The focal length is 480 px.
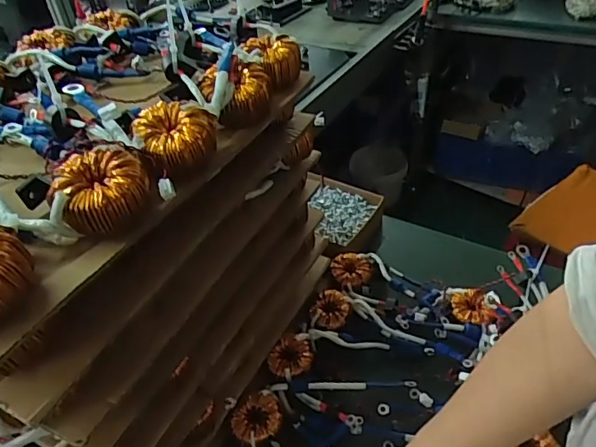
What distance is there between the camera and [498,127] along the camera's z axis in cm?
177.8

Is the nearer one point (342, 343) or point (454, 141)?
point (342, 343)

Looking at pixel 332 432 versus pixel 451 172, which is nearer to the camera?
pixel 332 432

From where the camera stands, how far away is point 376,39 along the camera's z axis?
4.571ft

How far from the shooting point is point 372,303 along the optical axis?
0.667 meters

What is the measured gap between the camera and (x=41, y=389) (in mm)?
306

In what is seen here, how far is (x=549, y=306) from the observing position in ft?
1.183

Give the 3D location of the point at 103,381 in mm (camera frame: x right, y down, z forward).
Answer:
(-145, 118, 360)

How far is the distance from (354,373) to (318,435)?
3.35 inches

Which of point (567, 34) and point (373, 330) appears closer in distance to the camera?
point (373, 330)

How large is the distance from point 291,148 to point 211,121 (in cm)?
14.9

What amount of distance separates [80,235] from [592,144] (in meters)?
1.875

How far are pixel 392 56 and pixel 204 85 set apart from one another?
112.1 cm

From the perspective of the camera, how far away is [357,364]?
0.607 metres

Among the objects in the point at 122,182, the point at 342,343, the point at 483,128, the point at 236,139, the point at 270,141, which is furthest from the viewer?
the point at 483,128

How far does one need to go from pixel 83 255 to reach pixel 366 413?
1.251 feet

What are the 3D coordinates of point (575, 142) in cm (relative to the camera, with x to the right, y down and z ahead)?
(100.5, -29.3, 174.8)

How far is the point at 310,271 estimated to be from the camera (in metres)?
0.660

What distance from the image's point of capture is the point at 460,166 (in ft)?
6.134

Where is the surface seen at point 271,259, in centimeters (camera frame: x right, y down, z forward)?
(-3.1, 4.1, 55.9)

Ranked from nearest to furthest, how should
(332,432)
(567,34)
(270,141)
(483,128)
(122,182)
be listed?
(122,182), (270,141), (332,432), (567,34), (483,128)

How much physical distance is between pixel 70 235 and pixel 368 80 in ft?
4.247

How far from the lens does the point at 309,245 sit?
634 mm
